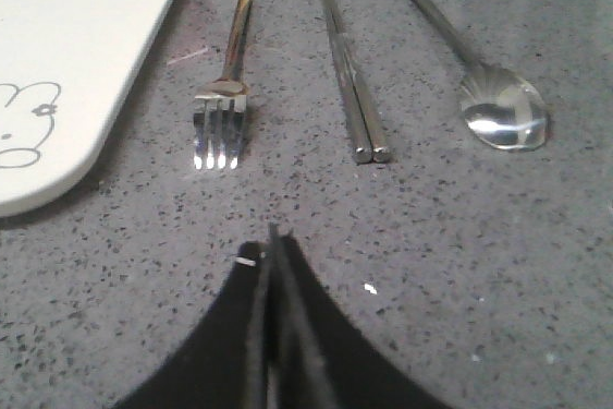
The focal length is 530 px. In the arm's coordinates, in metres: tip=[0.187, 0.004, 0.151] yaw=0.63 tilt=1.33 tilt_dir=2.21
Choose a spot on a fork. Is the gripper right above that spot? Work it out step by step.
Fork: pixel (224, 98)
Going straight down, the gripper lands at: (289, 394)
Gap right in the image ≈ -0.020 m
Gap up in the image ≈ 0.116 m
Image right, in the arm's axes = (cos(yaw), sin(yaw)) = (cos(0.63), sin(0.63)) = (0.808, 0.589)
Image up, in the arm's axes = (-sin(yaw), cos(yaw)) = (-0.589, 0.808)
Move = gap right * image right + gap up * image up = -0.020 * (0.808, 0.589) + 0.116 * (-0.589, 0.808) = (-0.084, 0.082) m
Goal = tip + move = (0.187, 0.004) + (-0.084, 0.082) = (0.103, 0.086) m
Length of the move = sqrt((-0.084)^2 + 0.082^2) = 0.117 m
Lined up (within 0.02 m)? 0.117 >= 0.02, so no
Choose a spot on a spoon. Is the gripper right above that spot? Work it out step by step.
Spoon: pixel (482, 81)
Going straight down, the gripper lands at: (289, 394)
Gap right in the image ≈ 0.096 m
Gap up in the image ≈ 0.140 m
Image right, in the arm's axes = (cos(yaw), sin(yaw)) = (cos(0.63), sin(0.63)) = (0.808, 0.589)
Image up, in the arm's axes = (-sin(yaw), cos(yaw)) = (-0.589, 0.808)
Move = gap right * image right + gap up * image up = 0.096 * (0.808, 0.589) + 0.140 * (-0.589, 0.808) = (-0.005, 0.170) m
Goal = tip + move = (0.187, 0.004) + (-0.005, 0.170) = (0.182, 0.174) m
Length of the move = sqrt((-0.005)^2 + 0.170^2) = 0.170 m
Lined up (within 0.02 m)? 0.170 >= 0.02, so no
